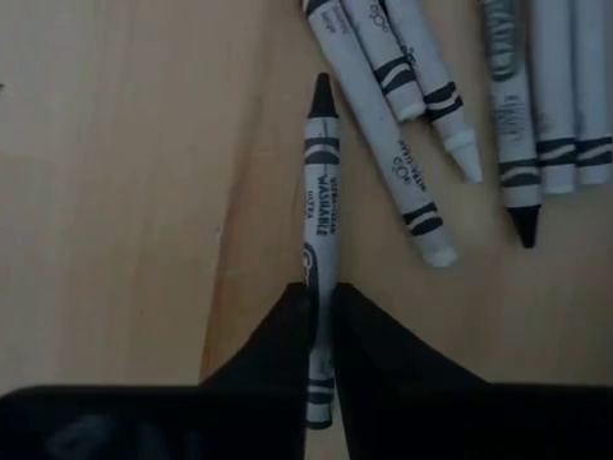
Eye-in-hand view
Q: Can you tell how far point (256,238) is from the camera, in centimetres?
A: The depth is 10.0 centimetres.
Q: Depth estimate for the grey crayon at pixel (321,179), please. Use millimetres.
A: About 97 millimetres from the camera.
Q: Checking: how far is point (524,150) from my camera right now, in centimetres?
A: 9.5 centimetres.
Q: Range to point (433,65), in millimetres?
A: Maybe 91 millimetres.
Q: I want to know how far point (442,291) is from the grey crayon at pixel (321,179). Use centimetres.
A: I get 4.1 centimetres.
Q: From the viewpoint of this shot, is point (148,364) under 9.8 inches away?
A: yes
